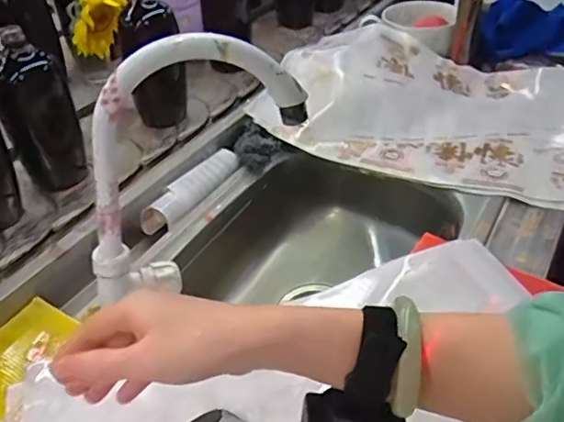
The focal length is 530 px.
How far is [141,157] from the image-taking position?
0.758 m

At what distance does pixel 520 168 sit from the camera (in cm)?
75.1

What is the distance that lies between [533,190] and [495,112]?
0.220 meters

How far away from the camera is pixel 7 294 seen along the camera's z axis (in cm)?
56.6

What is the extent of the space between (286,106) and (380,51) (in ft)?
1.711

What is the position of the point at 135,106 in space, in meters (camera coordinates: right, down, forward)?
(-0.231, -0.165, 0.841)

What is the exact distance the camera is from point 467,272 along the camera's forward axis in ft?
1.906

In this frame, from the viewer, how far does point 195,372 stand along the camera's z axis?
1.102 ft

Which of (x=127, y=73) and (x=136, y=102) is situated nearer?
(x=127, y=73)

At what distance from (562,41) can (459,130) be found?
0.422 metres

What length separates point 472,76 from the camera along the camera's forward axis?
3.101 ft

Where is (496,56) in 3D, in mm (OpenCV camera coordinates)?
(415, -300, 1032)

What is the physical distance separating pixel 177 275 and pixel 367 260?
280mm

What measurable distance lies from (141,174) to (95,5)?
0.926 feet

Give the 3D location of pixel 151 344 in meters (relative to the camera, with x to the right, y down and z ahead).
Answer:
(-0.083, 0.085, 0.339)

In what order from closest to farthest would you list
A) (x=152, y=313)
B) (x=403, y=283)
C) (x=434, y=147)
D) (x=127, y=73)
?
(x=152, y=313)
(x=127, y=73)
(x=403, y=283)
(x=434, y=147)

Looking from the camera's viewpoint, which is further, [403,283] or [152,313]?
[403,283]

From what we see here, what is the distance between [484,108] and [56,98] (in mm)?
661

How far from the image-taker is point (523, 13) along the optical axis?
43.00 inches

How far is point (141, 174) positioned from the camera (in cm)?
73.4

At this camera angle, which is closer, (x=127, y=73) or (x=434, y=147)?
(x=127, y=73)

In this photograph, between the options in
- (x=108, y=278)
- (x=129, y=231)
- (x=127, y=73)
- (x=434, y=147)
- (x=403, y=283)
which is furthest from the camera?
(x=434, y=147)

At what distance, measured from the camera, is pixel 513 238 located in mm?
648
